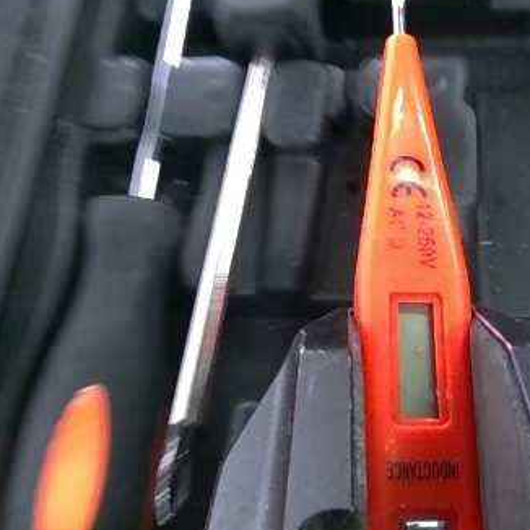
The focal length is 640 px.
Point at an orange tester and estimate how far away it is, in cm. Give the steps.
Position in the image: (412, 309)
Opposite edges: (355, 316), (472, 313)
Size in pixels = √((472 - 355)² + (316 - 313)²) = 117 px
Actual size ≈ 1.7 cm
Distance from the camera = focal length · actual size / size in pixels = 640 · 1.7 / 117 = 9.3 cm
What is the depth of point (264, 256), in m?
0.12
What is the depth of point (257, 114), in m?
0.13
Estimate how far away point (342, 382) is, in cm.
7.3
